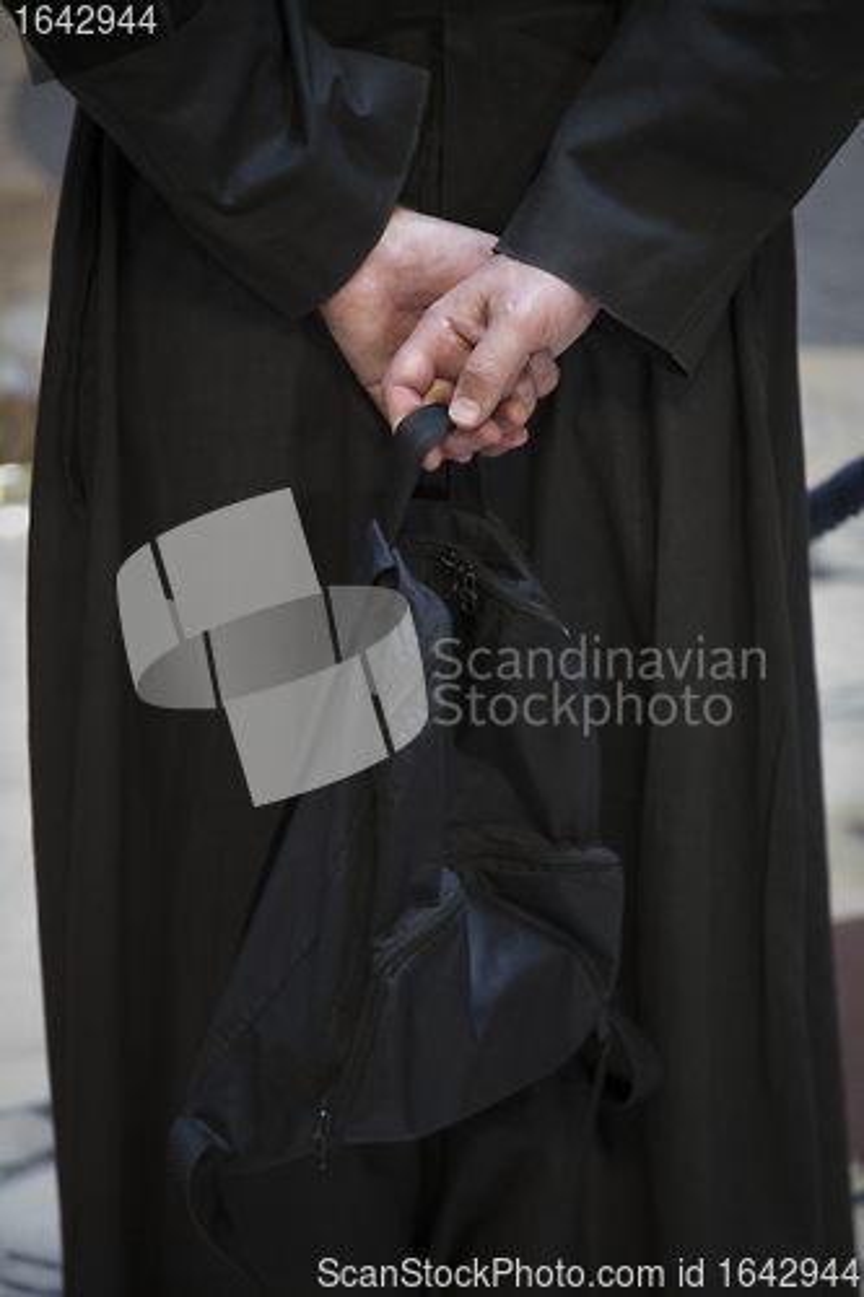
- Camera distance of the backpack zipper at pixel (x=369, y=1025)?
A: 212.6 cm
B: 77.8 cm
C: 128.6 cm
- B
- Given 100 cm, is the black backpack nearer the camera than that?
A: No
B: Yes
- B
- What is the depth value of the backpack pocket at pixel (x=481, y=989)?
A: 53.3 cm
B: 81.7 cm
- B
- How much distance separates the camera from the surface at (x=787, y=1075)?
A: 90.1 cm
B: 183.9 cm
- A
- Can you tell how far the surface at (x=756, y=159) is from the camera?
A: 79.1 cm
B: 140.0 cm
- A
- Can you tell how far the surface at (x=206, y=494) is from the camera?
A: 86.0 cm
B: 150.7 cm
- A
